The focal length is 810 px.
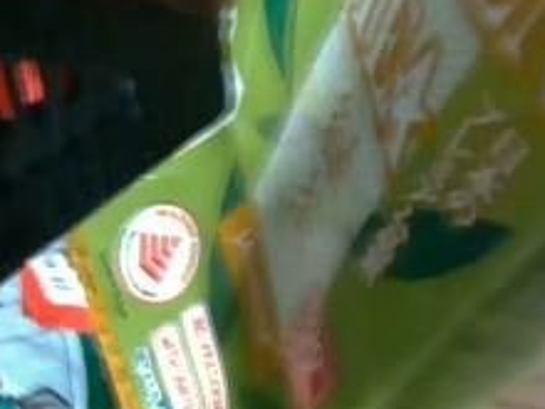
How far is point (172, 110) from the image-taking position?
11.7cm

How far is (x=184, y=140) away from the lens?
0.119m

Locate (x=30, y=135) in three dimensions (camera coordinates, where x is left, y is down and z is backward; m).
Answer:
(0.031, -0.009, -0.111)

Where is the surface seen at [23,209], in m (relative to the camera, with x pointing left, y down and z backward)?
(0.032, 0.001, -0.111)

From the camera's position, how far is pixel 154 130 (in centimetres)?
11.7

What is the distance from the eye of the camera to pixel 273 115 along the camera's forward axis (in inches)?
4.35

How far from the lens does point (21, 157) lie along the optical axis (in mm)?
111

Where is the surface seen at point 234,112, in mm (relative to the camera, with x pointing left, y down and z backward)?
(5, -14, -121)

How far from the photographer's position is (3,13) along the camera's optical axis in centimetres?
10.5

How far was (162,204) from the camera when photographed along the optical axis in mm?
138

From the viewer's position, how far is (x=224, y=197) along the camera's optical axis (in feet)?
0.410

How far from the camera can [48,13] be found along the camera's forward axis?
10.8 cm
